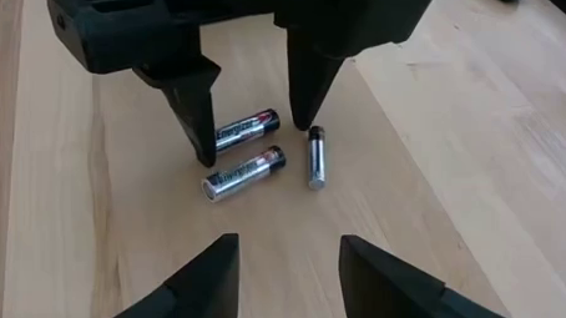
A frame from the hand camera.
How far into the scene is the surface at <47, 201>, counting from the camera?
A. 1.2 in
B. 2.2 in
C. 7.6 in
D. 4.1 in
C

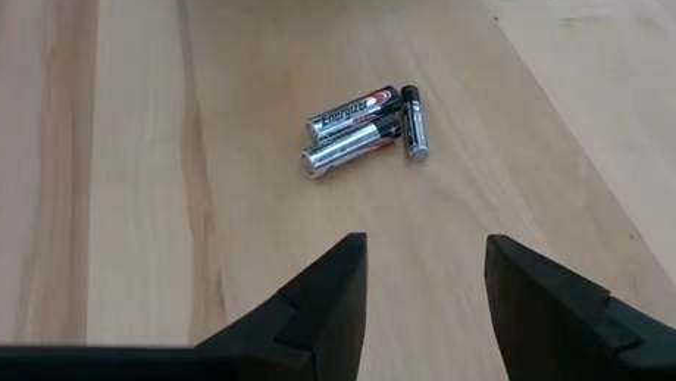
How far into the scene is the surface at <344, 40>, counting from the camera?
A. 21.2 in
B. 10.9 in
B

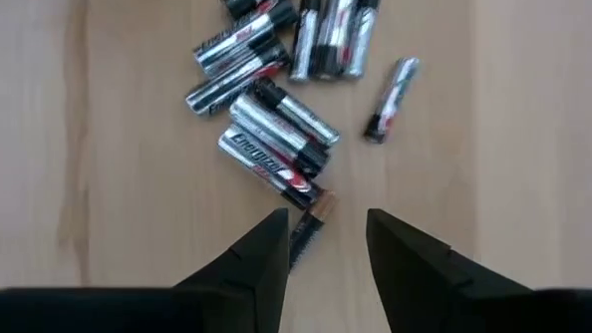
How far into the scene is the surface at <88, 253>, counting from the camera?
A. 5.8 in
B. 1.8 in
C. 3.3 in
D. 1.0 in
A

